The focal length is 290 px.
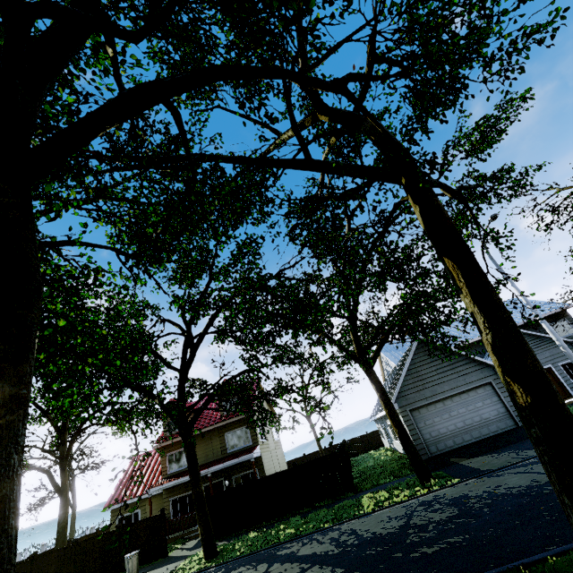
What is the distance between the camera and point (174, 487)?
2172 cm

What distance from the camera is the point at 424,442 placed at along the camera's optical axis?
15906 mm

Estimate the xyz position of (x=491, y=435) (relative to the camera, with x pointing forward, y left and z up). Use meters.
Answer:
(15.48, -11.10, -8.05)

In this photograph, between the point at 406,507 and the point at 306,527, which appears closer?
the point at 406,507

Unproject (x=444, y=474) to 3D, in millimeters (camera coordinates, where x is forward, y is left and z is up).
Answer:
(12906, -7119, -8490)

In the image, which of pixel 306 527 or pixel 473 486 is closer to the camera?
pixel 473 486

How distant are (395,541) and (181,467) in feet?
63.6

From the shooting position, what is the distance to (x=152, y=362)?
2158 centimetres

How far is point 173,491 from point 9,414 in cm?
2569

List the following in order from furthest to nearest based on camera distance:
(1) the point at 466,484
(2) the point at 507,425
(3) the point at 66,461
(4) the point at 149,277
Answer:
(3) the point at 66,461 > (2) the point at 507,425 > (1) the point at 466,484 > (4) the point at 149,277

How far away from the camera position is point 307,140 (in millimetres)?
14312

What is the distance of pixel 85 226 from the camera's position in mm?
7043

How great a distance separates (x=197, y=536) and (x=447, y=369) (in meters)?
18.7

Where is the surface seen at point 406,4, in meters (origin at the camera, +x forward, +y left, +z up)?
(9.04, -3.77, 8.91)

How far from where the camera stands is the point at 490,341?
5.34 meters

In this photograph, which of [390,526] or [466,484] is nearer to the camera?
[390,526]

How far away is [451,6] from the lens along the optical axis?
27.6 ft

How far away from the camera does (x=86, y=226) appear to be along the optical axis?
22.9 feet

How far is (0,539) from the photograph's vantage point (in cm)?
144

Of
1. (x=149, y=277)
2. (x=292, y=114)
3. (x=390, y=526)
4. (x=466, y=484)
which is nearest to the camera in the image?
(x=149, y=277)

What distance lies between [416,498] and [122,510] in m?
23.1

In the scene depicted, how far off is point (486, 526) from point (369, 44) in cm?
1420

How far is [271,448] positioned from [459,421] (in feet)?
50.9
